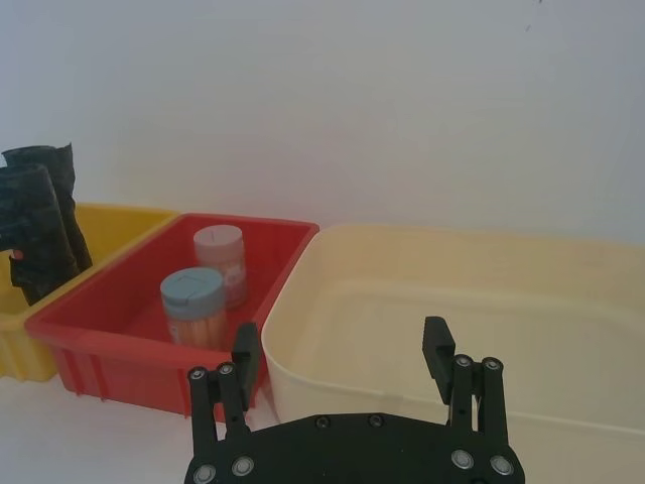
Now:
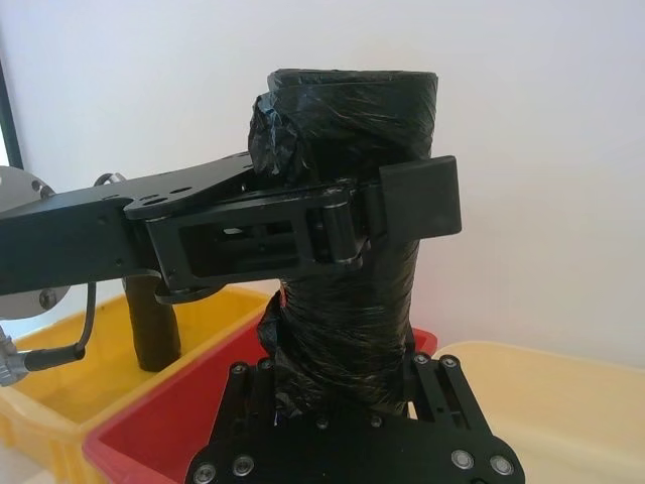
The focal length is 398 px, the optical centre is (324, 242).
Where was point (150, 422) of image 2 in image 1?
[82, 312]
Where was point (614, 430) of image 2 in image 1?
[446, 273]
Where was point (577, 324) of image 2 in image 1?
[426, 205]
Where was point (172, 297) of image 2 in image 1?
moved
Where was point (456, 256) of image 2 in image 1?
[333, 159]
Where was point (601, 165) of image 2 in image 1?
[434, 75]
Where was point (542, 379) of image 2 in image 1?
[399, 245]
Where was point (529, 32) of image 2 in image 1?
out of view
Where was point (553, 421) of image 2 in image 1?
[408, 275]
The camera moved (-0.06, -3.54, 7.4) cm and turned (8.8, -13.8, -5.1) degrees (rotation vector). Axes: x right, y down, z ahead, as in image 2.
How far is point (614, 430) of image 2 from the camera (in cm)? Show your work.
Same point in image 1: (446, 273)
Lens distortion: small
Corrected for the turn = (446, 273) rotated by (-8.8, 13.8, 5.1) degrees = (560, 360)
Shift in y = 360 - 430 = -70 px
Pixels from centre = 360 - 242 = 118 px
Depth = (focal length * move down - pixels from centre * move ahead) / shift = (398 * (-3.54) - 118 * 7.4) / (-70) = (-1408.92 - 873.2) / (-70) = -2282.12 / (-70) = 32.6 cm
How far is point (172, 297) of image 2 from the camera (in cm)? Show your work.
Same point in image 1: it moved, so can't triangulate
Depth ≈ 9.9 cm
